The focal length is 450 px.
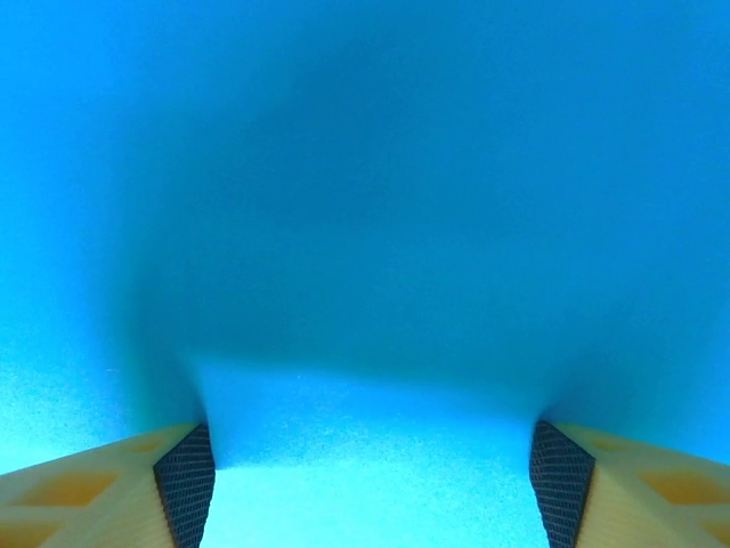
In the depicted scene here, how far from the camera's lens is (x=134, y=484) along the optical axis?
0.065m

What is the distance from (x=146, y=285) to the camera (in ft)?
0.261

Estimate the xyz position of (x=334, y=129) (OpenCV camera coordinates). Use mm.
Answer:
(-5, -23, 69)

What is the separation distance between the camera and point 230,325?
0.082 m

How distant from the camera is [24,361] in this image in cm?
8.6

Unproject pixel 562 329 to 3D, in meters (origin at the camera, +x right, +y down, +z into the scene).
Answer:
(0.036, 0.009, 0.082)

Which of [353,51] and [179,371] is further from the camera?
[179,371]

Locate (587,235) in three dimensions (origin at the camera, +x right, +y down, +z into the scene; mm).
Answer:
(37, -7, 75)

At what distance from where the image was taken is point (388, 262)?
77mm

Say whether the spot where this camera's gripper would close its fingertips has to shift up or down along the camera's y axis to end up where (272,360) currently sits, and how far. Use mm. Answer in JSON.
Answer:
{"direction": "up", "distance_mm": 19}

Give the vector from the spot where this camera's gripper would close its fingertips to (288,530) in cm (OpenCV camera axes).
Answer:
(-2.0, 2.3, 0.9)

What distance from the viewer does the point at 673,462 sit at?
0.230 ft

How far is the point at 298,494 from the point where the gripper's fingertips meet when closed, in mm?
22

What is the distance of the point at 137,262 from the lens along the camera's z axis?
3.07 inches

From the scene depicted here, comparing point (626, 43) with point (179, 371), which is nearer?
point (626, 43)

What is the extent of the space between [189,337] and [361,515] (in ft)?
0.182

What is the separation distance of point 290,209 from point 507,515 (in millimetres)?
82

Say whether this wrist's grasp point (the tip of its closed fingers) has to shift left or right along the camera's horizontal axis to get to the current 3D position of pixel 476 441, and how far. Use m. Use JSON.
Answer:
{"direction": "right", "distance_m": 0.021}

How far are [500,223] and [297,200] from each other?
34 mm

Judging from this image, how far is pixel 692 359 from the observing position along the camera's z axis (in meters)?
0.084

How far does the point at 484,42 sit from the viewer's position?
2.54 inches

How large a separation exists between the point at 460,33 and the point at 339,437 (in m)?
0.076

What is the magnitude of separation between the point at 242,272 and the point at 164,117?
2.8cm

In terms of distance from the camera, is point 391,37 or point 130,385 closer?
point 391,37

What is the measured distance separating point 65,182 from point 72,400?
1.76 inches
